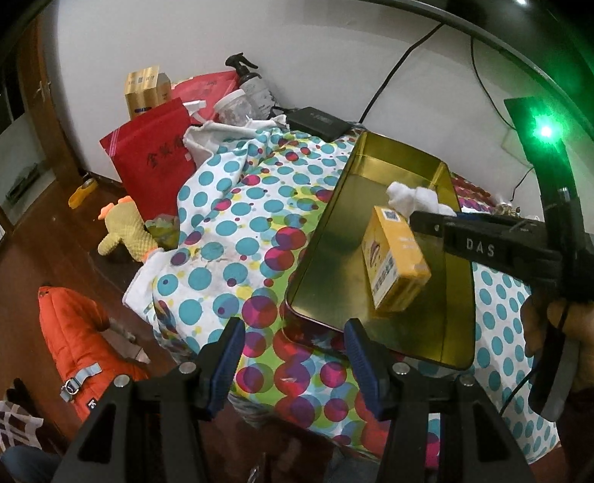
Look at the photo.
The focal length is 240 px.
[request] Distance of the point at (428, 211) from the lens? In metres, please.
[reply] Roughly 0.183 meters
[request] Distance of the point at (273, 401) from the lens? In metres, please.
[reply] Roughly 0.147 meters
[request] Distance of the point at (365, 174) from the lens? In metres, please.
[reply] Roughly 0.341 meters
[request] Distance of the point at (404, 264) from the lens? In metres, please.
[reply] Roughly 0.164 meters
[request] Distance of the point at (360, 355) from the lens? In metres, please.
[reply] Roughly 0.085 meters
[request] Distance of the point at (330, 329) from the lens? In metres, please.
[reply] Roughly 0.136 meters
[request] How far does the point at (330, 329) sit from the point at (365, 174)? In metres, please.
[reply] Roughly 0.274 meters
